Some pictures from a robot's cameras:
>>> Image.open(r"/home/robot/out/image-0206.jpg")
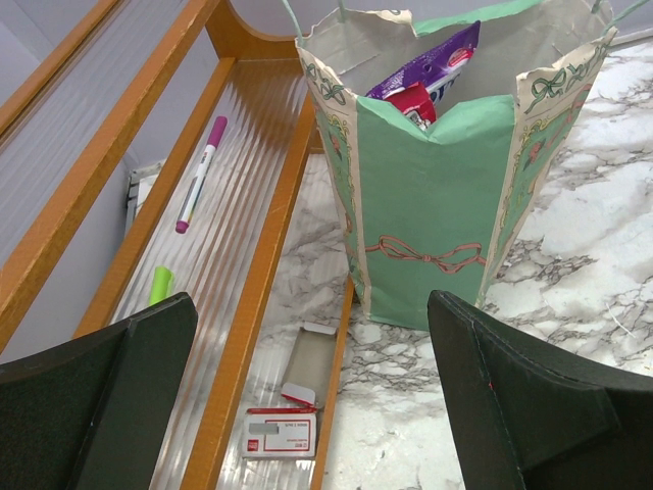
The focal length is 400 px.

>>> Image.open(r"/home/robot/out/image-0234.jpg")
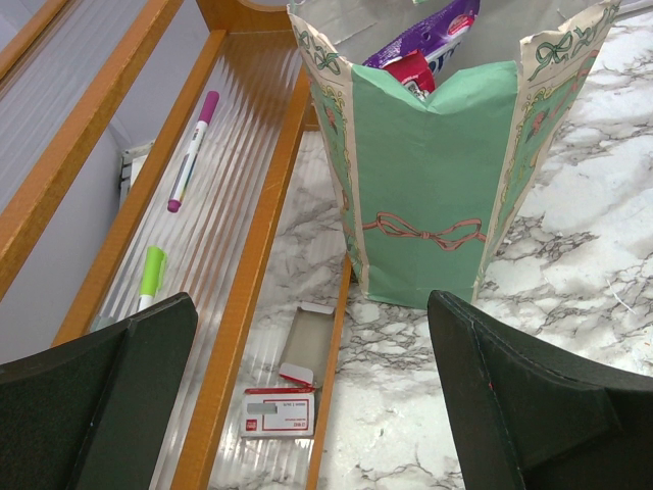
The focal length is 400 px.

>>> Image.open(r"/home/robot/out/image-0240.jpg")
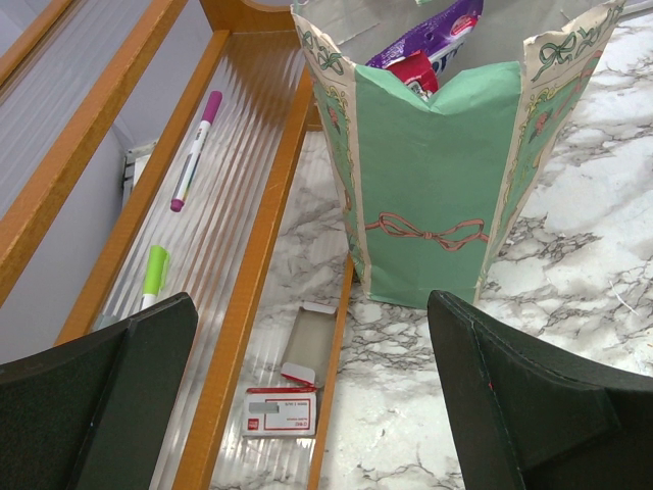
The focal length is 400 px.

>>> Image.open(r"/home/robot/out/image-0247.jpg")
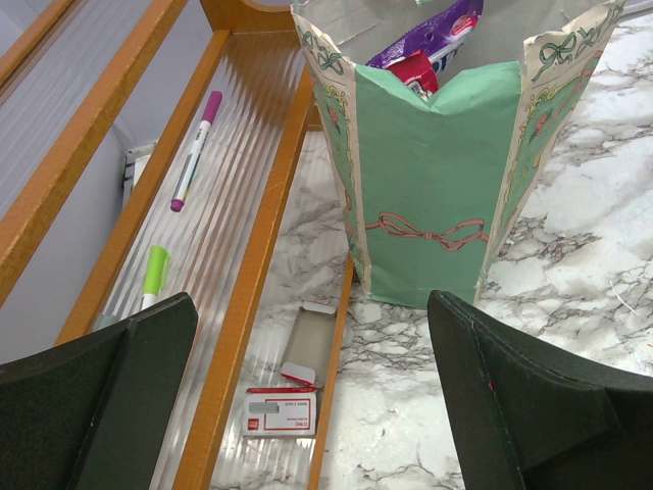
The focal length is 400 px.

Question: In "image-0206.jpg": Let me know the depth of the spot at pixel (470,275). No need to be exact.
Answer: I'd estimate 333 mm.

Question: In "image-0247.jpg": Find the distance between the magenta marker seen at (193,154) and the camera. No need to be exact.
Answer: Roughly 356 mm from the viewpoint.

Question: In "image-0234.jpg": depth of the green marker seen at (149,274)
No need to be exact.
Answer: 298 mm.

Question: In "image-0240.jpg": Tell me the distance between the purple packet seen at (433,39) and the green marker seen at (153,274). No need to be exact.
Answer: Around 278 mm, point to point.

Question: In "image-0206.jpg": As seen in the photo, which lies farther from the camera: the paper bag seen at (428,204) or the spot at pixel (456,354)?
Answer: The paper bag seen at (428,204) is deeper.

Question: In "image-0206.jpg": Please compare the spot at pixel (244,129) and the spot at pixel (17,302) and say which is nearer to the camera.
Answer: Going with the spot at pixel (17,302).

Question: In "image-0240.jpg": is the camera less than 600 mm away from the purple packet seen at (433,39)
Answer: Yes

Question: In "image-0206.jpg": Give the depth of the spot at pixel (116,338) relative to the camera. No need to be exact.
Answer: That's 96 mm.

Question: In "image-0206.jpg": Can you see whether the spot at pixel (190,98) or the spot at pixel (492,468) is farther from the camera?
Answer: The spot at pixel (190,98) is the more distant one.

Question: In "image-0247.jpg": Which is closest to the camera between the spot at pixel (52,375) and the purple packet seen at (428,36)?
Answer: The spot at pixel (52,375) is nearer.

